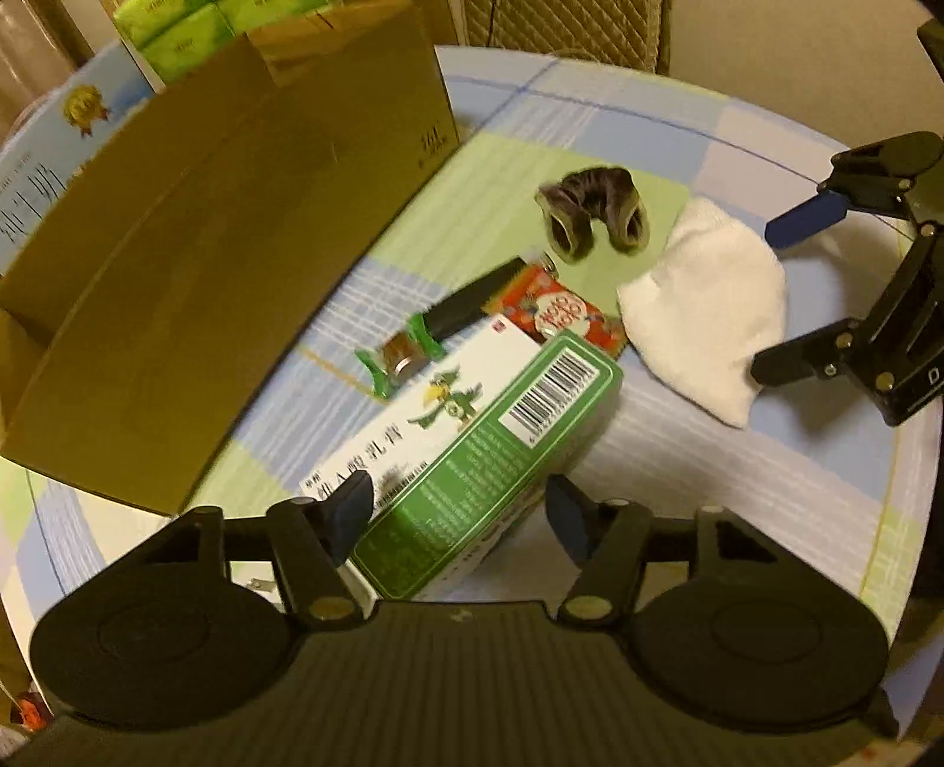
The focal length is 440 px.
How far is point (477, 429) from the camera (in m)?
0.147
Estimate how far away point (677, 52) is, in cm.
60.1
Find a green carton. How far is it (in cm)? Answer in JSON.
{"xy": [184, 46], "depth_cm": 36.7}
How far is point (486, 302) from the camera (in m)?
0.228
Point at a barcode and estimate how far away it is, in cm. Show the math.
Location: (568, 376)
Edges: (514, 434), (584, 360)
Size in pixels = sqrt((584 - 514)^2 + (434 - 360)^2) = 102 px
Physical size: about 3.6 cm
Depth = focal length * physical size / size in pixels = 440 * 3.6 / 102 = 15.5 cm
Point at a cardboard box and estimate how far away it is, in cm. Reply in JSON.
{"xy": [155, 299], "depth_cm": 16.0}
